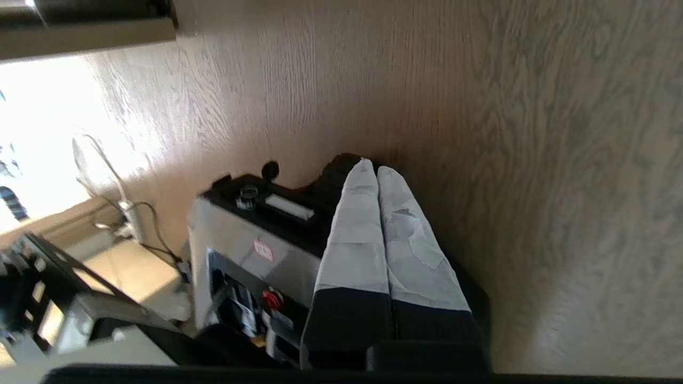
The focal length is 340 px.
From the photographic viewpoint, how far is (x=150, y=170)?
1188 mm

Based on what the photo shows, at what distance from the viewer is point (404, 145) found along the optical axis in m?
0.55

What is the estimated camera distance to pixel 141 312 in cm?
45.0

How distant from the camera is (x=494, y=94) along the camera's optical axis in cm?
43.6

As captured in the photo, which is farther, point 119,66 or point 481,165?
point 119,66

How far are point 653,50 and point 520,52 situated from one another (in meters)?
0.12

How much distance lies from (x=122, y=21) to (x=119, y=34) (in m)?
0.04

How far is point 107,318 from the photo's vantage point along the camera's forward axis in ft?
1.36

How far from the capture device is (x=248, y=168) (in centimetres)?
82.4

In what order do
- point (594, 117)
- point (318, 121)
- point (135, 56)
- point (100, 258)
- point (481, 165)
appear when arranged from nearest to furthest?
point (594, 117) < point (481, 165) < point (318, 121) < point (135, 56) < point (100, 258)

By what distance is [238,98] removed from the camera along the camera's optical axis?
735 mm

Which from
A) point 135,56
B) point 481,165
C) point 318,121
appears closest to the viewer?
point 481,165

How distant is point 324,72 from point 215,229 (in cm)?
30.7

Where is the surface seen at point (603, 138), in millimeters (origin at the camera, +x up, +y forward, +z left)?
(63, 389, -297)

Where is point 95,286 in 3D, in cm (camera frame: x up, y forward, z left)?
(-12.9, 46.9, 34.1)

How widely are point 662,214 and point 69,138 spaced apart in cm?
205.0

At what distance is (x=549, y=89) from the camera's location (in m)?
0.40

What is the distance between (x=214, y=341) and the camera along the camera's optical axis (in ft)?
1.53

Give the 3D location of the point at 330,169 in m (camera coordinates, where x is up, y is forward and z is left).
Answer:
(0.036, 0.512, 0.019)

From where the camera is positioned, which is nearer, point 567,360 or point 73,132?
point 567,360

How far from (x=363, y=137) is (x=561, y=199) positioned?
306 mm

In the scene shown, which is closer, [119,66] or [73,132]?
[119,66]

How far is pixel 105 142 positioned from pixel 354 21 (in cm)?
125.3
